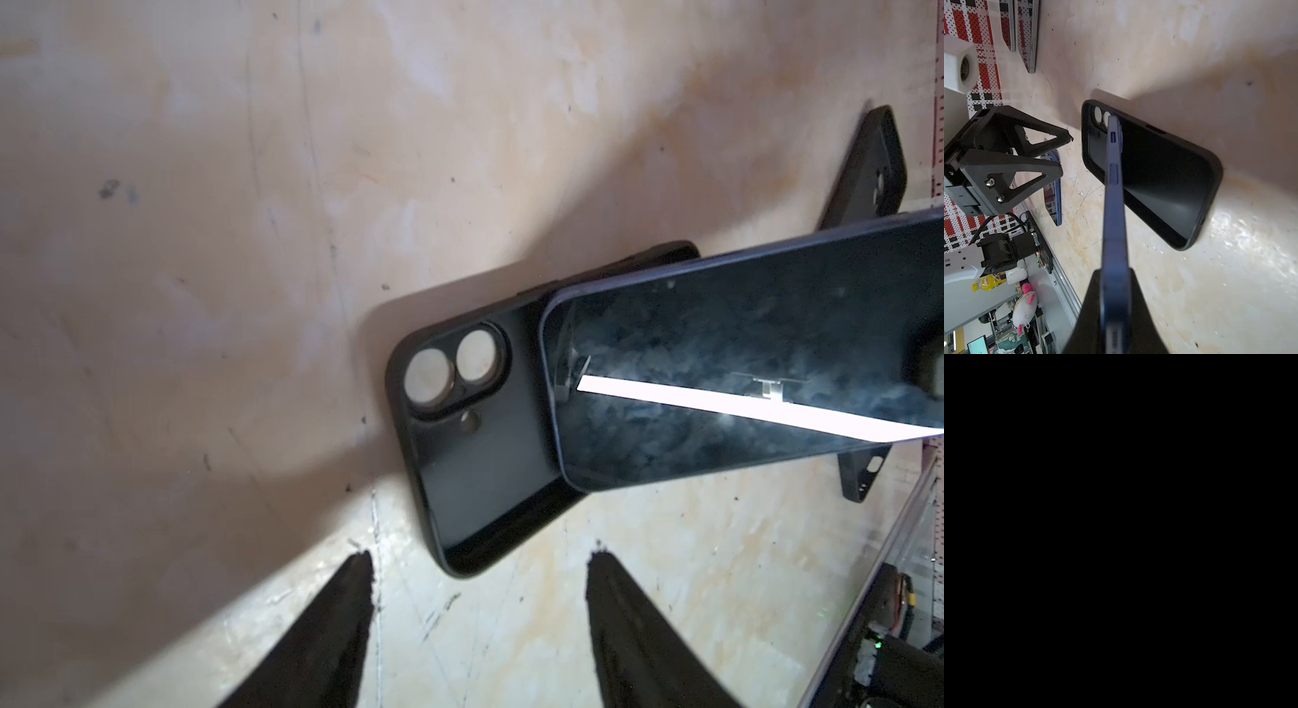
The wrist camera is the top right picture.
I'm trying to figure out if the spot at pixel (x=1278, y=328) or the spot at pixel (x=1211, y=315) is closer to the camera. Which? the spot at pixel (x=1278, y=328)
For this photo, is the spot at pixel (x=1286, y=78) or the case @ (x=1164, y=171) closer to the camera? the spot at pixel (x=1286, y=78)
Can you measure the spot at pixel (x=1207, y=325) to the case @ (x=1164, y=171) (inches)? 4.5 inches
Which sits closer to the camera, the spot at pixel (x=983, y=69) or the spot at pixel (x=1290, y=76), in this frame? the spot at pixel (x=1290, y=76)
